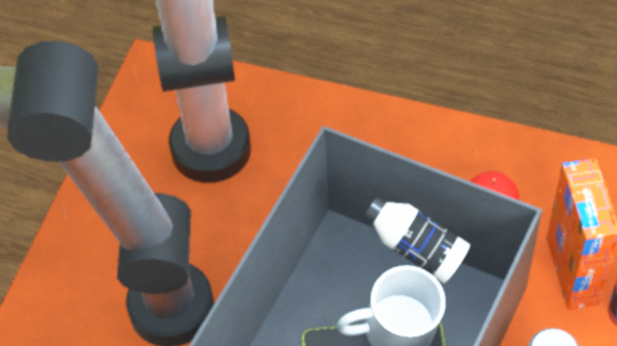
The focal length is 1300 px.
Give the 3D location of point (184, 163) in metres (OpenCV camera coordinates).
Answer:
(-0.152, -0.012, 1.591)

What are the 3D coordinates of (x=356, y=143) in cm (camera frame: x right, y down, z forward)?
(5.3, -3.3, 143.3)

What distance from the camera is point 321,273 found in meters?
1.53

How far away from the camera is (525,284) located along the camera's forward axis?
4.877ft

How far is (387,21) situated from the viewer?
2649mm

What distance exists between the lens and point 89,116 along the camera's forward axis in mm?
1159

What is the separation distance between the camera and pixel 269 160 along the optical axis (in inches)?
64.10

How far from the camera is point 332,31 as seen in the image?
2.64 meters

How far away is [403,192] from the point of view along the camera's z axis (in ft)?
4.82

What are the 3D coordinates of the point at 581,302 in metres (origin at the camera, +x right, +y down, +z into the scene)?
(0.313, 0.149, 1.482)

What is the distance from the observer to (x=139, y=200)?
4.235ft

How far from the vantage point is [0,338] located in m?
1.50
